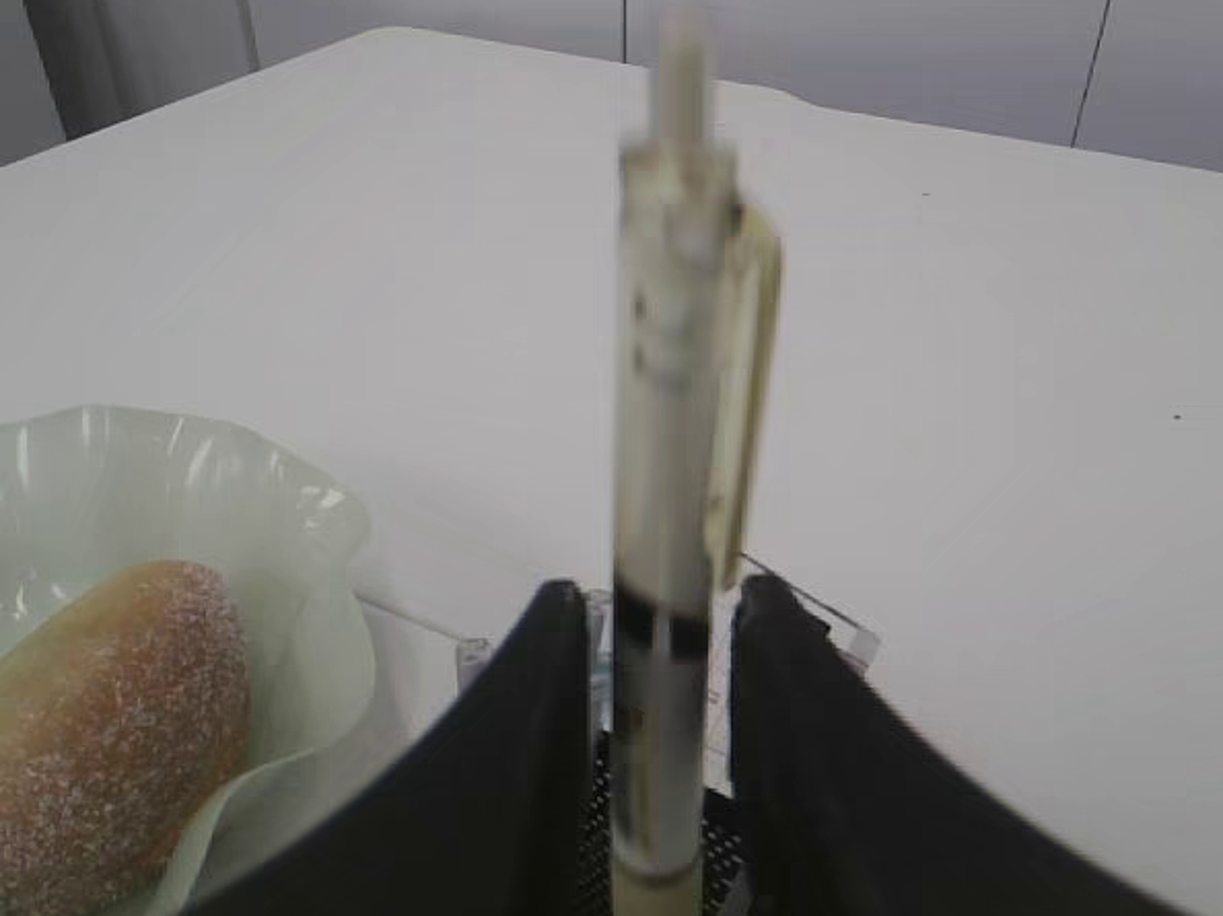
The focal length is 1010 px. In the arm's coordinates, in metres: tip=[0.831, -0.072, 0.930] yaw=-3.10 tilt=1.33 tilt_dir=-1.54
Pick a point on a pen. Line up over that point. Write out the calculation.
Pen: at (674, 458)
Where the gripper would land: (653, 607)
Gap right in the image ≈ 0.001 m
Gap up in the image ≈ -0.005 m, after correcting for the viewing angle (in raw pixels, the point is above the landing spot)
Image right, in the arm's axes = (cos(yaw), sin(yaw)) = (cos(-3.10), sin(-3.10)) = (-0.999, -0.042)
Image up, in the arm's axes = (-sin(yaw), cos(yaw)) = (0.042, -0.999)
Move = gap right × image right + gap up × image up = 0.001 × (-0.999, -0.042) + (-0.005) × (0.042, -0.999) = (-0.001, 0.005) m
New position = tip + move = (0.831, -0.072) + (-0.001, 0.005) = (0.830, -0.067) m
Distance to move = √((-0.001)² + 0.005²) = 0.005 m
Lined up already (within 0.02 m)? 0.005 < 0.02, so yes
